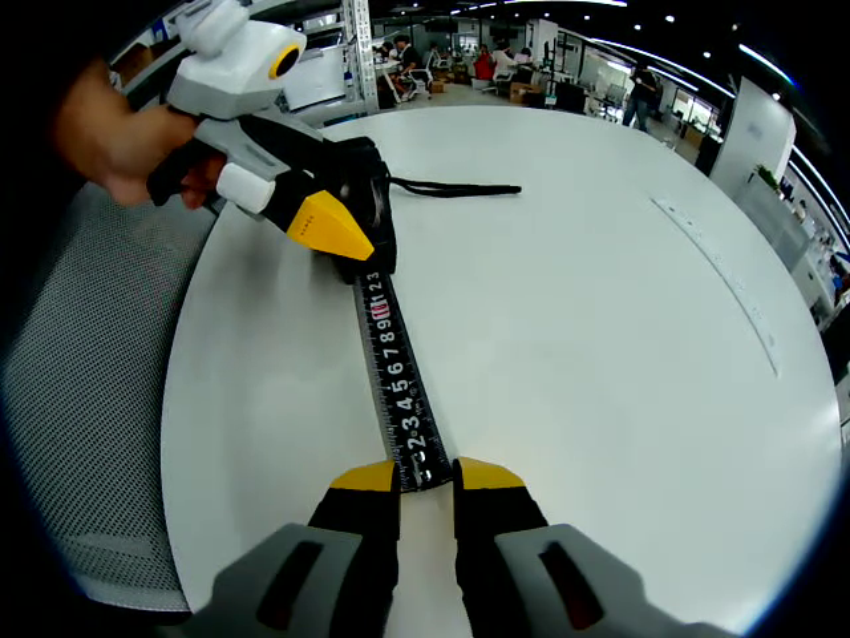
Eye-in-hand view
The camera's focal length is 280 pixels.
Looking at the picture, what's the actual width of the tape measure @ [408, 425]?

0.025 m

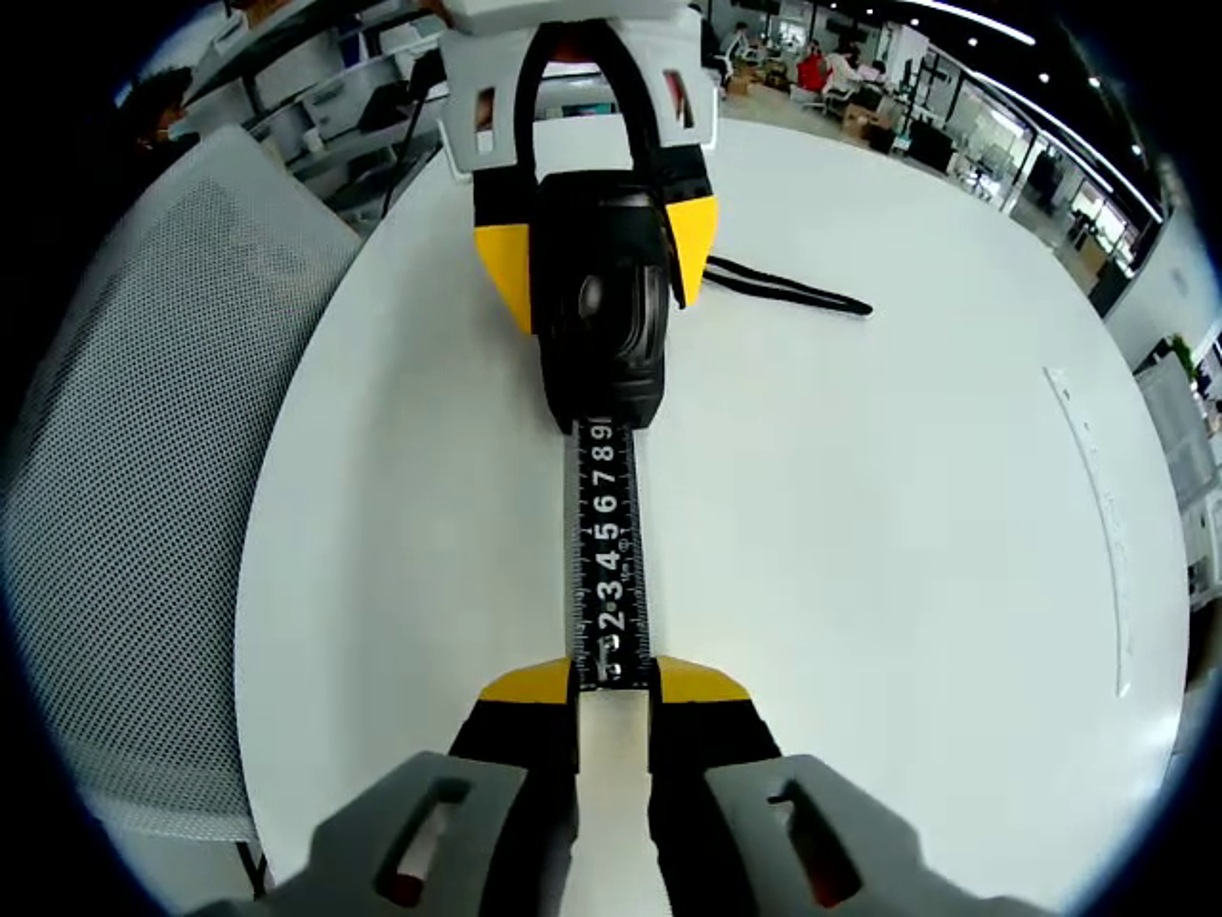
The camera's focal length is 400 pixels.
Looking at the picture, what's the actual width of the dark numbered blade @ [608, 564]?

0.021 m

